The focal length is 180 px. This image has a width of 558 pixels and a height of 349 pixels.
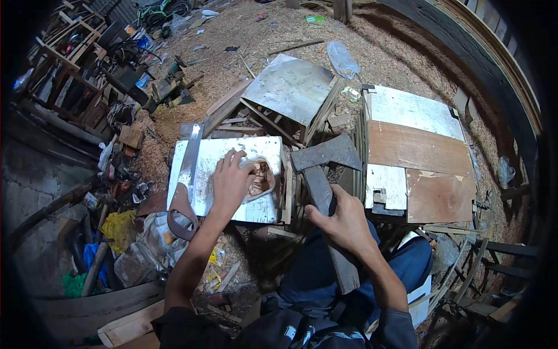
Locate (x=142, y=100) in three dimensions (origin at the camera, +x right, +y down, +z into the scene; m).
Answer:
(-0.741, -0.419, 0.741)

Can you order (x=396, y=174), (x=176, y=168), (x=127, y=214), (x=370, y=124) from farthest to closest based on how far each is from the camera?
(x=127, y=214)
(x=176, y=168)
(x=370, y=124)
(x=396, y=174)

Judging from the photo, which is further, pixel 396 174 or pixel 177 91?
pixel 177 91

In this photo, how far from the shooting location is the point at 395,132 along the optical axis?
0.380m

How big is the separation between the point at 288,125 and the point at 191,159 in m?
0.480

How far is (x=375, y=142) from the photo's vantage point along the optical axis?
1.261ft

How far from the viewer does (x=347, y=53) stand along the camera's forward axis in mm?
864

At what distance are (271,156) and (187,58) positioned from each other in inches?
56.01

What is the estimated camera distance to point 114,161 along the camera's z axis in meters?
0.888

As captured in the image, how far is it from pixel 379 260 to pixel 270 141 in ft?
1.243

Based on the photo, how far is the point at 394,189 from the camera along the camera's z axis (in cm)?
34.3

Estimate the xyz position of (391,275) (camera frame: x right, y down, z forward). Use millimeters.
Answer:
(204, 176, 227)

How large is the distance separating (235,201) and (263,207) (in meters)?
0.098

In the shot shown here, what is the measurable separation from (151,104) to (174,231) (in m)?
0.831

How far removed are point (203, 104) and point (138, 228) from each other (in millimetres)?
819

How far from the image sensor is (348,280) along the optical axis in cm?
24.7

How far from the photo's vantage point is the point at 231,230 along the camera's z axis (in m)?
0.759

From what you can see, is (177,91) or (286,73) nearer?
(286,73)

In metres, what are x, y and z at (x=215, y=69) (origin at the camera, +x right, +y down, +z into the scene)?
(-0.413, -0.743, 1.055)

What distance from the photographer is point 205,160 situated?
0.490 meters

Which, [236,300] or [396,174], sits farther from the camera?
[236,300]

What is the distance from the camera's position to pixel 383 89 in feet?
1.415

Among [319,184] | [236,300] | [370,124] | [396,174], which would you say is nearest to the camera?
[319,184]
